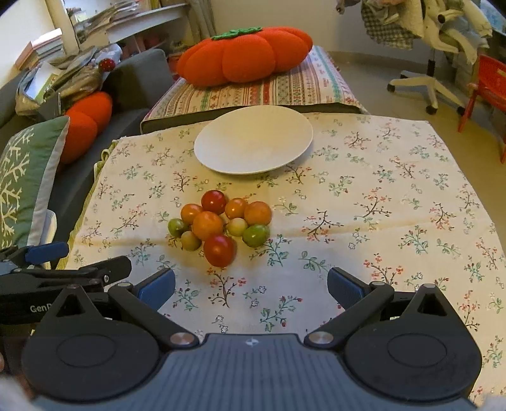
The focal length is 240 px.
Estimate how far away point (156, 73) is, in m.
0.64
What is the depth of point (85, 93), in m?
0.51
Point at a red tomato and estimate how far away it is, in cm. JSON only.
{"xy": [220, 247], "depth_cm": 28.7}
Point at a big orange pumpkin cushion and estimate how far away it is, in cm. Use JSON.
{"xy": [243, 54], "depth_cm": 42.7}
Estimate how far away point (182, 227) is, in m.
0.33
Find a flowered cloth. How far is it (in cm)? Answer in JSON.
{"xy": [378, 200], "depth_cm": 31.7}
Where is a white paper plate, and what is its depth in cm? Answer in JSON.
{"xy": [255, 139], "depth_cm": 44.0}
